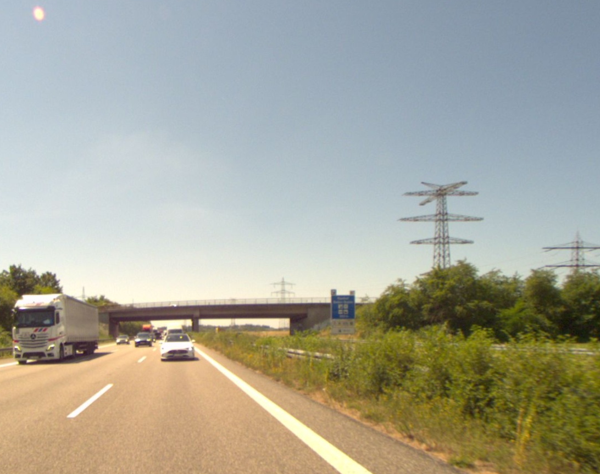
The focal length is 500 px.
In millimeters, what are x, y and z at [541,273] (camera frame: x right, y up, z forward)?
(34224, -6557, 86755)

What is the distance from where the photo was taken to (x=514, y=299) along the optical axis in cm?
8907

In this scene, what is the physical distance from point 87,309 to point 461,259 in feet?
213

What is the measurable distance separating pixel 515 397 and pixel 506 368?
0.79 m

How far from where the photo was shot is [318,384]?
13.3 metres

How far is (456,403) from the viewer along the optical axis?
8.00m

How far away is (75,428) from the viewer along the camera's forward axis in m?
7.67

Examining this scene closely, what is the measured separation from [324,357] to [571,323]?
86539mm

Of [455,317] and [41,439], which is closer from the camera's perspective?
[41,439]

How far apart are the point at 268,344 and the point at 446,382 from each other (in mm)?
16435

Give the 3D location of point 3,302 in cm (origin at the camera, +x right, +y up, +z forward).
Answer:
(-2968, -594, 4467)

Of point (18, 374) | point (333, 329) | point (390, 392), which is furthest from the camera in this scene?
point (333, 329)

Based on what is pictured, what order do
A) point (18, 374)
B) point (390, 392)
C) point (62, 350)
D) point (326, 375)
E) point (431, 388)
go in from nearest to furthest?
point (431, 388) → point (390, 392) → point (326, 375) → point (18, 374) → point (62, 350)

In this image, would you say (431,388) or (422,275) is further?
(422,275)

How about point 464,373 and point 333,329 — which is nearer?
point 464,373

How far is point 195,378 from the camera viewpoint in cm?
1634

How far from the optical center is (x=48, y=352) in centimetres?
2451

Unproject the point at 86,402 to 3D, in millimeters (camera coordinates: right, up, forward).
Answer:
(-5024, -3833, 10619)

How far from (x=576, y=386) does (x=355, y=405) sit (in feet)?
16.8

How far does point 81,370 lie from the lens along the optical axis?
65.8ft

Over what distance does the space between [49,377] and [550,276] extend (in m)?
84.8

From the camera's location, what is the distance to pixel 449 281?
84.2 metres

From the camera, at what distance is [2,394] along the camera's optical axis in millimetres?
12155
